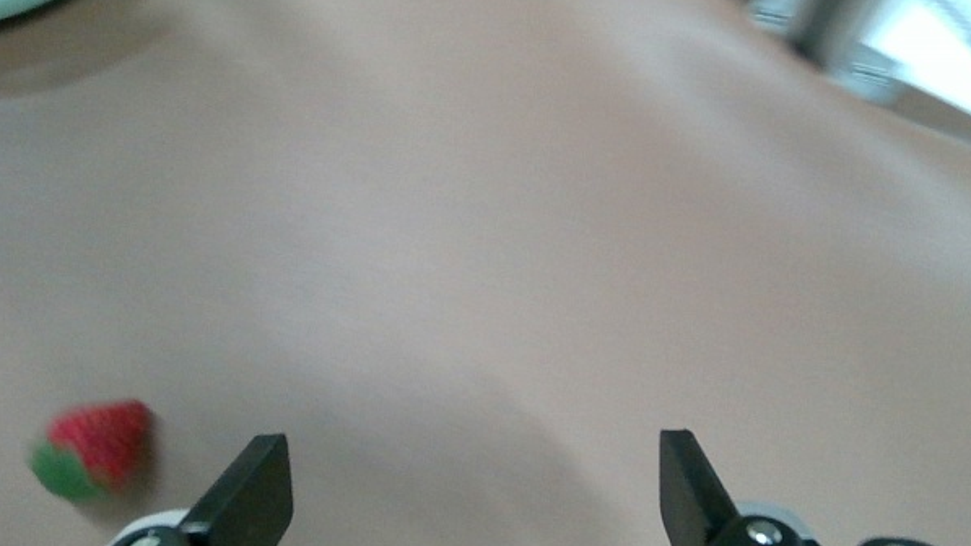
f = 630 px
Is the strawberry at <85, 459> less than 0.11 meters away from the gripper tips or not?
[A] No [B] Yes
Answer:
[A] No
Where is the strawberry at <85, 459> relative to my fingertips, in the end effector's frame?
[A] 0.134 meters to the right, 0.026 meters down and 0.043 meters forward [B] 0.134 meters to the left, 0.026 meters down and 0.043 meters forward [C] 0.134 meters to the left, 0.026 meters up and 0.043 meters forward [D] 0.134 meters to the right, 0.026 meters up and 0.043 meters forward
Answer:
[B] 0.134 meters to the left, 0.026 meters down and 0.043 meters forward
